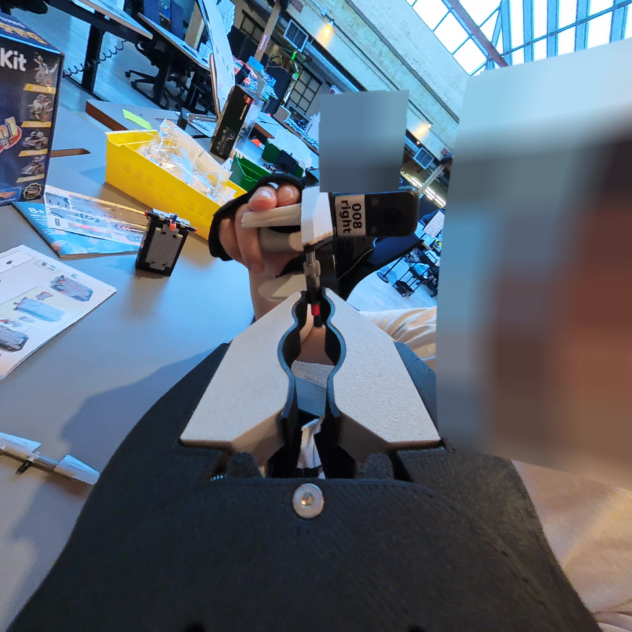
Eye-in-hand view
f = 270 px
Of pixel column 271, row 151 and the grey table at column 154, row 342, which one is farther from the camera? -> pixel column 271, row 151
How far is the marker at column 68, row 466 from me, looking through this camera, in cm? -> 24.9
Quick one: pixel column 155, row 12 or the small black-and-grey built block at column 164, row 244, which is farther out from the camera? -> pixel column 155, row 12
